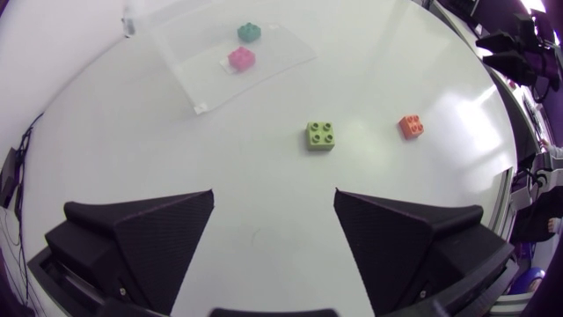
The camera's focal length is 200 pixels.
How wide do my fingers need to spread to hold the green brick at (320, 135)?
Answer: Something like 3.4 centimeters.
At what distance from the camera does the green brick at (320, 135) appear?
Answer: Depth: 24.0 centimeters.
